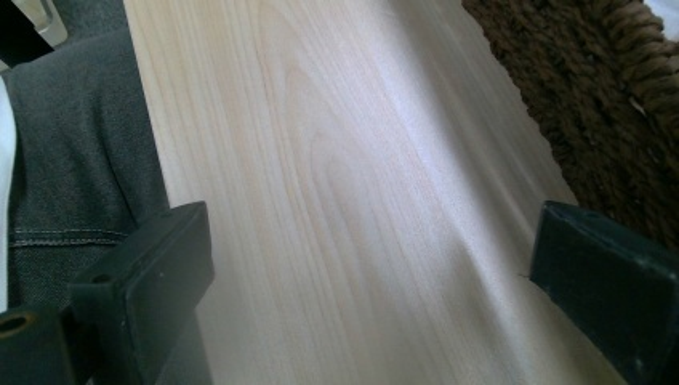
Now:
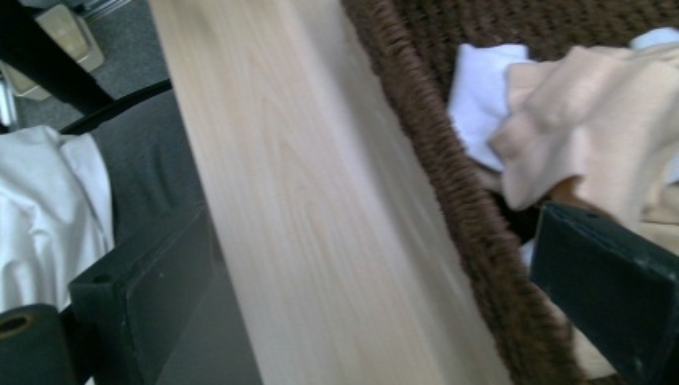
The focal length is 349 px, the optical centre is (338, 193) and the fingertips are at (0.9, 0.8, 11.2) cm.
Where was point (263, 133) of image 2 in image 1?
[258, 52]
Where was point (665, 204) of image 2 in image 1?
out of view
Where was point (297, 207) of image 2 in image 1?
[308, 165]
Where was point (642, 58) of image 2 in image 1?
out of view
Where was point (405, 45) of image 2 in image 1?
out of view
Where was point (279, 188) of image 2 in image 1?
[280, 134]
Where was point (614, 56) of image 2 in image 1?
out of view
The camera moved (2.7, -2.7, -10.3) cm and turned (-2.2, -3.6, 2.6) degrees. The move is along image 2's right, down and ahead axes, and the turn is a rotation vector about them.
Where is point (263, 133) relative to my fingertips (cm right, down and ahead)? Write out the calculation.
Same point in image 1: (258, 52)
Lens distortion: small
Corrected for the turn = (258, 52) rotated by (2.2, 3.6, -2.6) degrees = (273, 41)
Disparity in y = 41 - 133 = -92 px
Pixels from centre = 41 - 193 = -152 px
Depth = (focal length * move down - pixels from centre * move ahead) / disparity = (349 * (-2.7) - (-152) * (-10.3)) / (-92) = (-942.3 - 1565.6) / (-92) = -2507.9 / (-92) = 27.3 cm
Right of the camera = (x - centre x) * depth / focal length = (263 - 338) * 27.3 / 349 = -5.9 cm
Down from the camera = (y - centre y) * depth / focal length = (133 - 193) * 27.3 / 349 = -4.7 cm
Offset = (right, down, depth) - fingertips = (-5.9, -4.7, 27.3) - (0.9, 0.8, 11.2) = (-6.8, -5.5, 16.1) cm
If I closed now, would that point be between the fingertips? no
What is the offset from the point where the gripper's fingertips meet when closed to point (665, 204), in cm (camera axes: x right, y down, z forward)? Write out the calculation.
Same point in image 1: out of view, so can't triangulate
Depth by eye: about 18.6 cm
Right of the camera: about 17.6 cm
Down from the camera: about 0.6 cm
Offset = (right, down, depth) - fingertips = (17.6, 0.6, 18.6) - (0.9, 0.8, 11.2) = (16.7, -0.2, 7.4) cm
If I closed now, would that point be between the fingertips? no
